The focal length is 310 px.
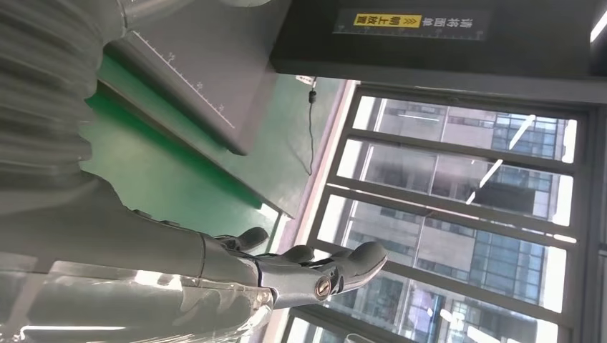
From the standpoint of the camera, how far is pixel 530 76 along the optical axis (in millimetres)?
326

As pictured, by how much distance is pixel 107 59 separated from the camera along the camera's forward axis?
0.850 feet

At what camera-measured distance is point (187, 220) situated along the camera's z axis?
436 mm

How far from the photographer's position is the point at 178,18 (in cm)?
28.1
